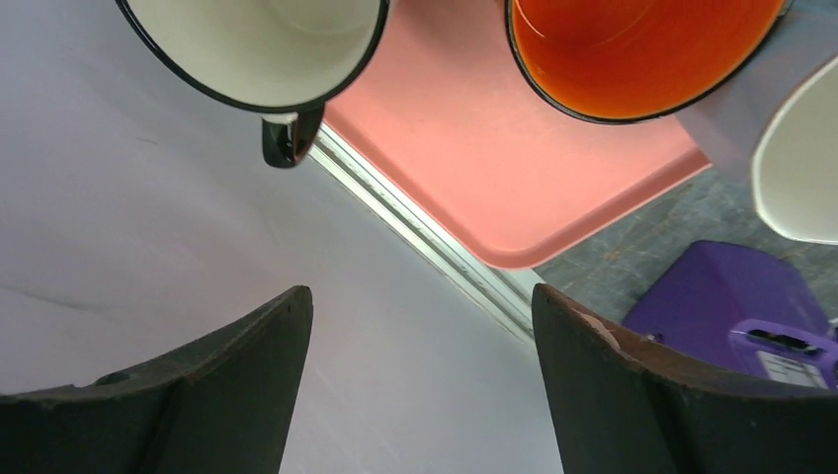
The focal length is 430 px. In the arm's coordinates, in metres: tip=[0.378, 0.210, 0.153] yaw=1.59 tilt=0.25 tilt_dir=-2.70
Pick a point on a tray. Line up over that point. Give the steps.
Tray: at (525, 177)
Spot straight below the gripper: (444, 131)
Error right in the picture ≈ 0.051 m
Error up in the picture ≈ -0.029 m
Picture right, in the arm's axes = (cos(yaw), sin(yaw)) = (cos(1.59), sin(1.59)) = (-0.019, 1.000)
Picture up, in the arm's axes = (-sin(yaw), cos(yaw)) = (-1.000, -0.019)
Move = error right · picture right + error up · picture up = 0.051 · (-0.019, 1.000) + (-0.029) · (-1.000, -0.019) = (0.028, 0.052) m
New position = tip + move = (0.378, 0.210) + (0.028, 0.052) = (0.406, 0.262) m
Distance to move = √(0.028² + 0.052²) = 0.059 m
Lined up before moving (within 0.02 m)? 0.059 ≥ 0.02, so no
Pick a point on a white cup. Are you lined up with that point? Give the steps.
White cup: at (760, 125)
Spot straight below the gripper: (444, 131)
Error right in the picture ≈ 0.105 m
Error up in the picture ≈ 0.052 m
Picture right, in the arm's axes = (cos(yaw), sin(yaw)) = (cos(1.59), sin(1.59)) = (-0.019, 1.000)
Picture up, in the arm's axes = (-sin(yaw), cos(yaw)) = (-1.000, -0.019)
Move = error right · picture right + error up · picture up = 0.105 · (-0.019, 1.000) + 0.052 · (-1.000, -0.019) = (-0.054, 0.104) m
New position = tip + move = (0.378, 0.210) + (-0.054, 0.104) = (0.324, 0.314) m
Distance to move = √((-0.054)² + 0.104²) = 0.117 m
Lined up (within 0.02 m)? 0.117 ≥ 0.02, so no
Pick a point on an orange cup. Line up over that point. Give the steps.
Orange cup: at (621, 59)
Spot straight below the gripper: (444, 131)
Error right in the picture ≈ 0.082 m
Error up in the picture ≈ 0.051 m
Picture right, in the arm's axes = (cos(yaw), sin(yaw)) = (cos(1.59), sin(1.59)) = (-0.019, 1.000)
Picture up, in the arm's axes = (-sin(yaw), cos(yaw)) = (-1.000, -0.019)
Move = error right · picture right + error up · picture up = 0.082 · (-0.019, 1.000) + 0.051 · (-1.000, -0.019) = (-0.053, 0.081) m
New position = tip + move = (0.378, 0.210) + (-0.053, 0.081) = (0.325, 0.291) m
Distance to move = √((-0.053)² + 0.081²) = 0.097 m
Lined up before moving (within 0.02 m)? 0.097 ≥ 0.02, so no
